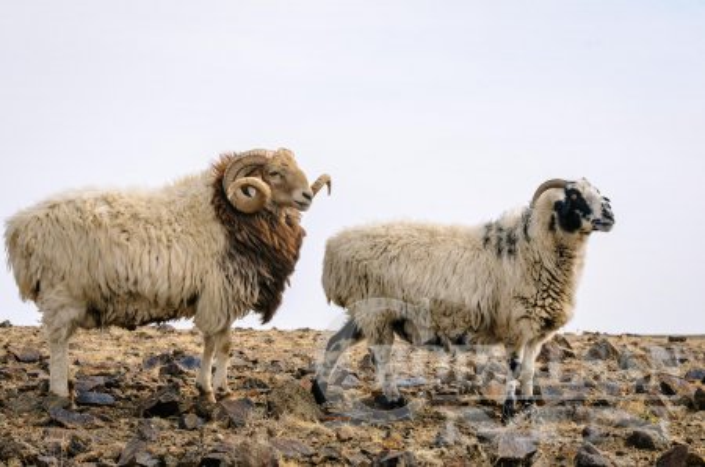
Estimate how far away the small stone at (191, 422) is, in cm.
1132.0
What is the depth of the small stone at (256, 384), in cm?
1403.9
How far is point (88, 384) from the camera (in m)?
13.191
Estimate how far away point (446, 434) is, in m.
11.180
